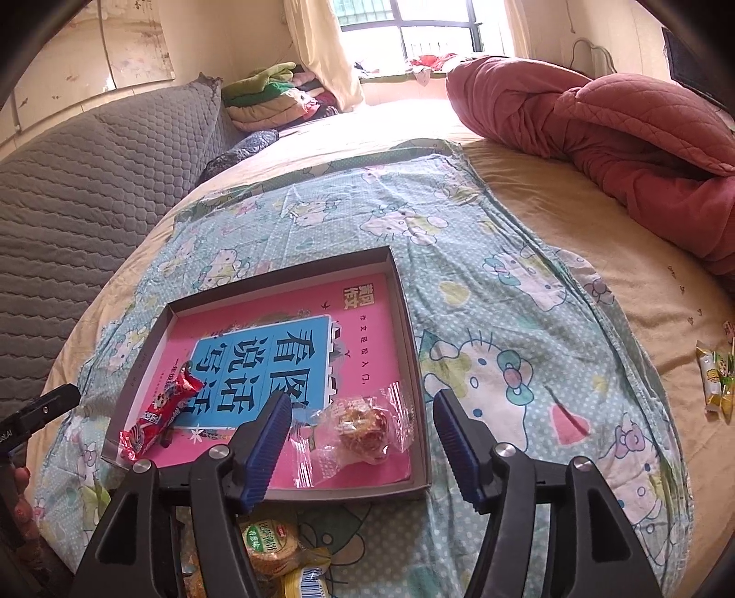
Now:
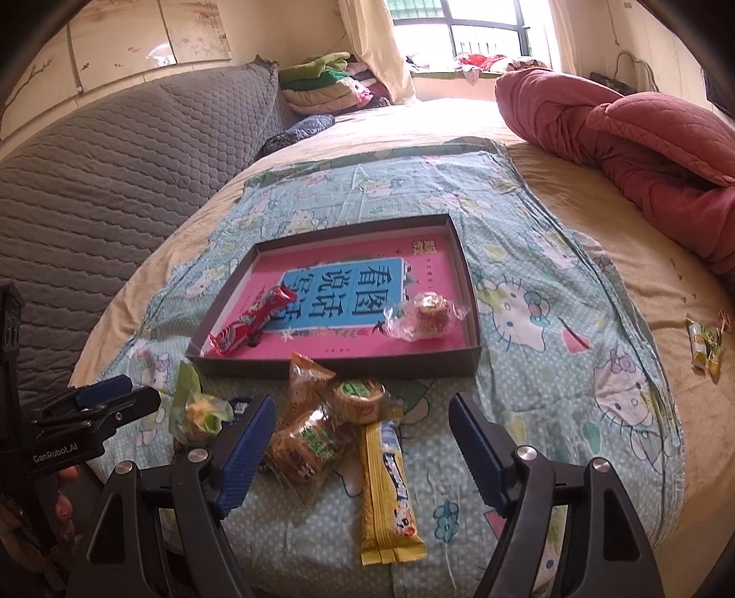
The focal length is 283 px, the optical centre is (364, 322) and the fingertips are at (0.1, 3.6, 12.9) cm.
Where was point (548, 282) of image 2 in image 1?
[530, 333]
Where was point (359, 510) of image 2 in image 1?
out of view
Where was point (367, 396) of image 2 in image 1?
[276, 551]
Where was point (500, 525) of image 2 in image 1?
out of view
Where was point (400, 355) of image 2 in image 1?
[316, 500]
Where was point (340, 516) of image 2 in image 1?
out of view
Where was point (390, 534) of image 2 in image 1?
out of view
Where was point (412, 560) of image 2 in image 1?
out of view
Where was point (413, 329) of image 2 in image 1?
[335, 451]
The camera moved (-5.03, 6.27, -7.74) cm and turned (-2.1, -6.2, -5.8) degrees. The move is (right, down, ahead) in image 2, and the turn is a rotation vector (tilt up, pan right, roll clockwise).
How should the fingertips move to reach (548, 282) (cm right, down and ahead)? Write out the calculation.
Match in image 1: (530, 333)
Lens distortion: too large to triangulate
Depth ≈ 27.2 cm
Right of the camera ≈ 21.1 cm
Down from the camera ≈ -4.5 cm
From the fingertips = (right, down, depth) - fingertips = (21.1, -4.5, 27.2) - (0.1, 3.6, 12.9) = (21.0, -8.1, 14.3) cm
Between the fingers? no
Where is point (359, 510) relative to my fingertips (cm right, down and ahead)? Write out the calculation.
Match in image 1: out of view, so can't triangulate
Depth ≈ 16.6 cm
Right of the camera ≈ -0.3 cm
Down from the camera ≈ 13.1 cm
From the fingertips = (right, down, depth) - fingertips = (-0.3, 13.1, 16.6) - (0.1, 3.6, 12.9) = (-0.4, 9.5, 3.7) cm
Between the fingers? no
